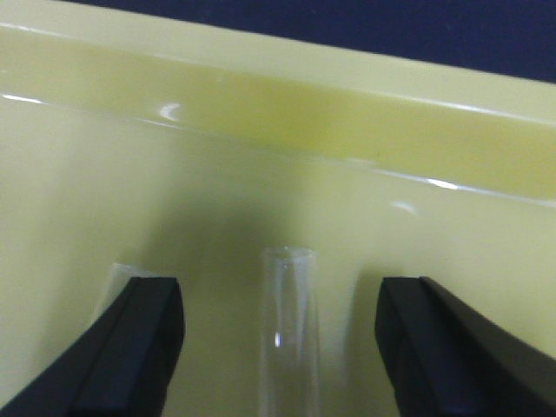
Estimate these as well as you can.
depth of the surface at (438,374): 0.077 m.
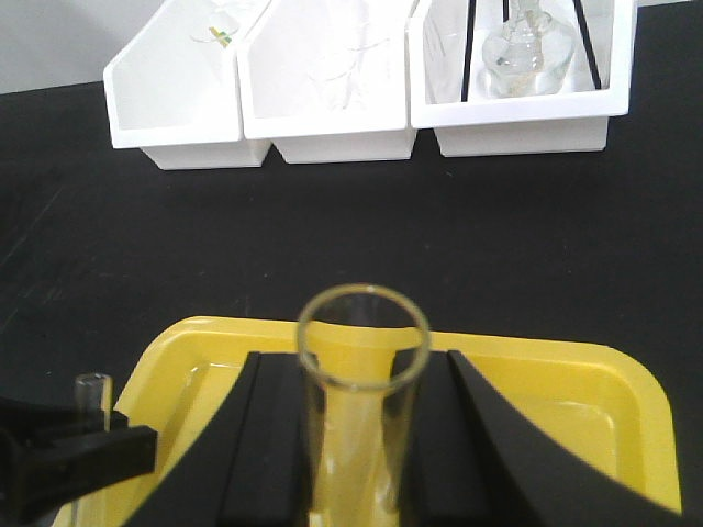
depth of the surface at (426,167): 0.479 m.
